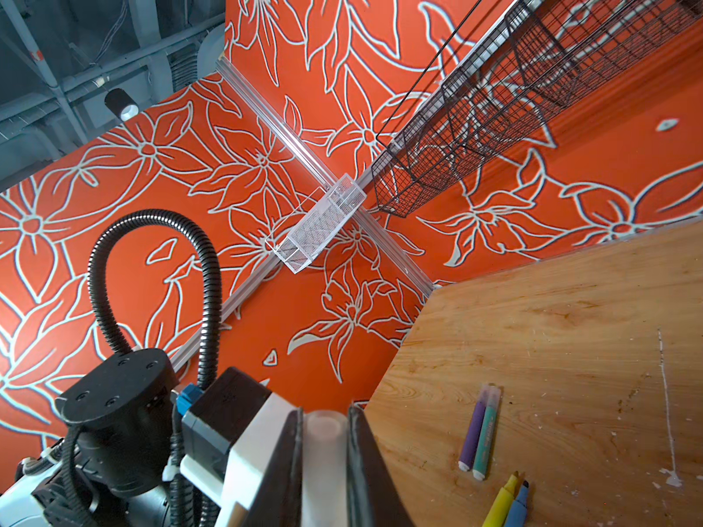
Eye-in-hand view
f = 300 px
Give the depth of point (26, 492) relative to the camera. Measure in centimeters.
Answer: 21.4 cm
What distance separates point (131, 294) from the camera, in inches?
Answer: 25.3 in
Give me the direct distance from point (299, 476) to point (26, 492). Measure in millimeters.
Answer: 311 mm
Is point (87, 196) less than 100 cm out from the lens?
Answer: yep
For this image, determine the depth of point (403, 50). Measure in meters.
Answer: 0.569 m
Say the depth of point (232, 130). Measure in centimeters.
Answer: 84.5 cm
